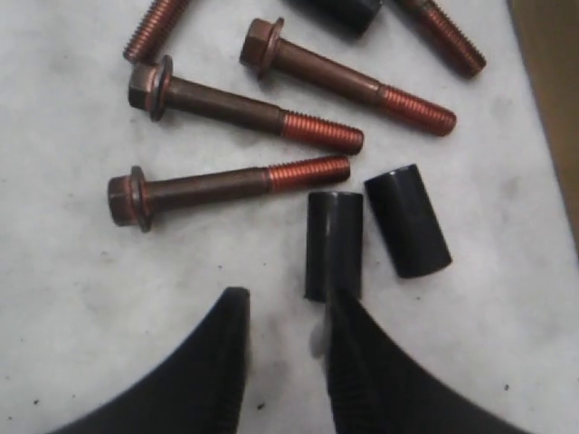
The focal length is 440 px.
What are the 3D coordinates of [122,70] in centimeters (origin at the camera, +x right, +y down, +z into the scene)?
(-5.4, -4.0, 14.3)

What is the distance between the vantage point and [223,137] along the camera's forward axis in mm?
145

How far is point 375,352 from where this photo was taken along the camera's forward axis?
0.277 ft

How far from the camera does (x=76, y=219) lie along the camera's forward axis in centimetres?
13.9

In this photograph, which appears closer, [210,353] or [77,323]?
[210,353]

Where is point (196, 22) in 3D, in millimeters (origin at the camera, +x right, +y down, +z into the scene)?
(-31, -57, 146)

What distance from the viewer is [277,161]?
5.77 inches

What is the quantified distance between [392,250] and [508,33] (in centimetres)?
8.8

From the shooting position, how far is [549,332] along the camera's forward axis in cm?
15.3

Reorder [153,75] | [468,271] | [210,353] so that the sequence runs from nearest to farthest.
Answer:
[210,353] < [153,75] < [468,271]

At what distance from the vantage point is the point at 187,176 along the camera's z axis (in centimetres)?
13.6

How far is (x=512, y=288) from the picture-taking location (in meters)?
0.152

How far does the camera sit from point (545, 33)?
0.141m

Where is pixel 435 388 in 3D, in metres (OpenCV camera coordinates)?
(0.024, 0.031, 0.073)

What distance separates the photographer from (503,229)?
0.153m

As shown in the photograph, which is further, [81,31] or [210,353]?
[81,31]

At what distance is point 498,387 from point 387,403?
0.341ft

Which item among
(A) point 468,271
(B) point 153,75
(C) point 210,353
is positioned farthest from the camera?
(A) point 468,271

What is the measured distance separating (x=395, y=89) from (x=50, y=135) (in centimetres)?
11.0

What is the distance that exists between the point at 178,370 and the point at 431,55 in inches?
5.09

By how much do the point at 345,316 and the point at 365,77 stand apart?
3.12 inches

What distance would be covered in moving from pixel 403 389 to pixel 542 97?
12.2cm
